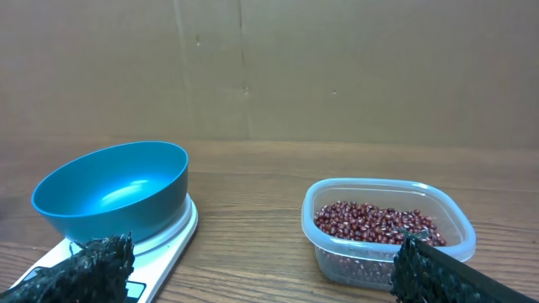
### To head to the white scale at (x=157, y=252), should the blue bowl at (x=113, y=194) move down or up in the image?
Down

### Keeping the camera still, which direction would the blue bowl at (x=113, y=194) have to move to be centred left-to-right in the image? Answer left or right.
Right

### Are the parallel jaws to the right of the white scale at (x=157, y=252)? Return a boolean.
True

